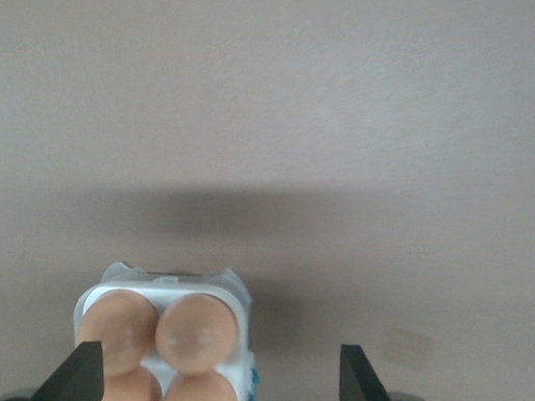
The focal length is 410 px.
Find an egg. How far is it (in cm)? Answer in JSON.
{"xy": [120, 321], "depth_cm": 21.4}
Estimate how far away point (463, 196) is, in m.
0.240
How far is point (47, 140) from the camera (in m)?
0.265
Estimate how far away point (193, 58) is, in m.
0.248
